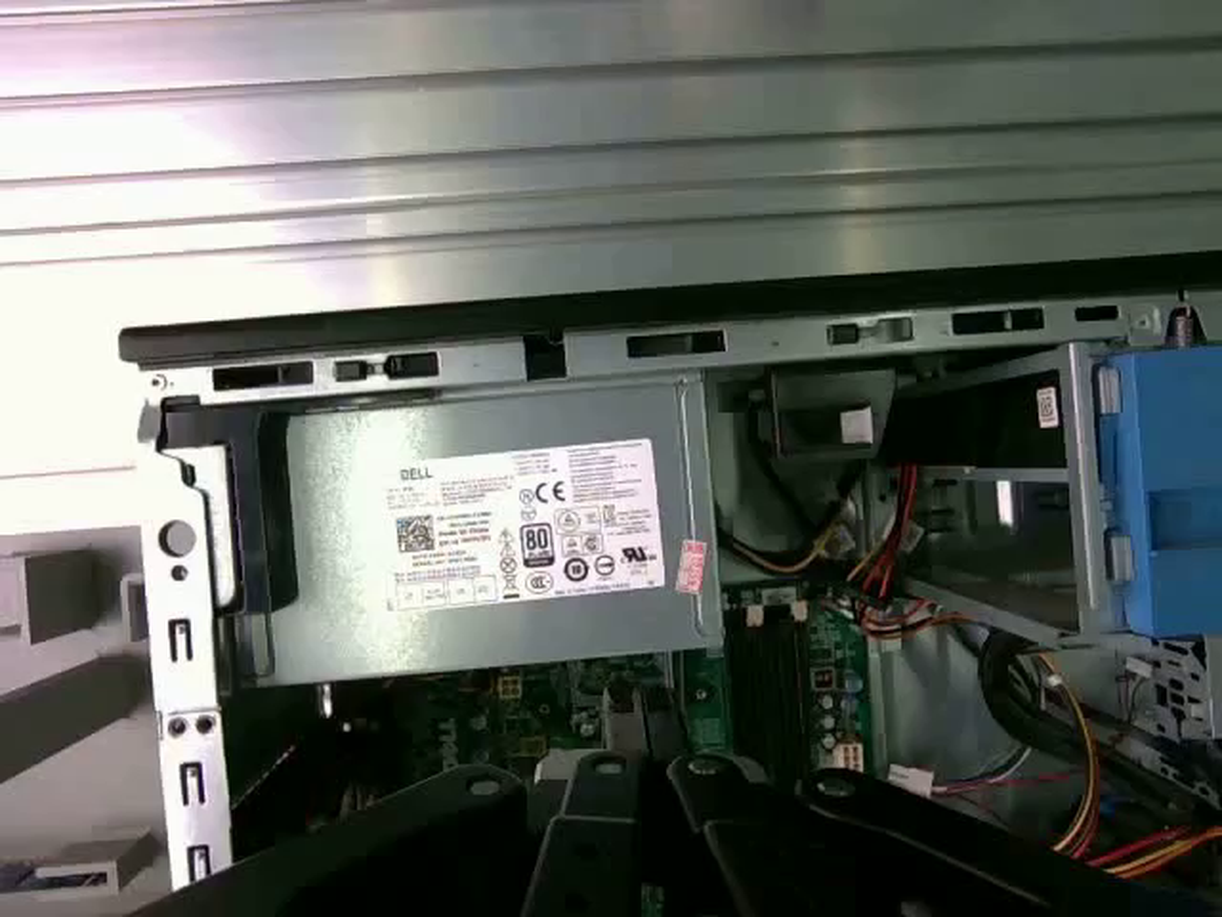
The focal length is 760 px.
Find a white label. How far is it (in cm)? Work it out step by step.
Position in the image: (531, 524)
Edges: (385, 539), (657, 512)
Span in the image = √((657 − 385)² + (539 − 512)²) = 273 px
True span ≈ 7.8 cm
Depth = focal length × true span / span in the image = 760 × 7.8 / 273 = 21.7 cm
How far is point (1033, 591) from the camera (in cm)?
28.9
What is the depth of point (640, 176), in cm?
37.1
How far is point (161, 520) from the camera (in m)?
0.197
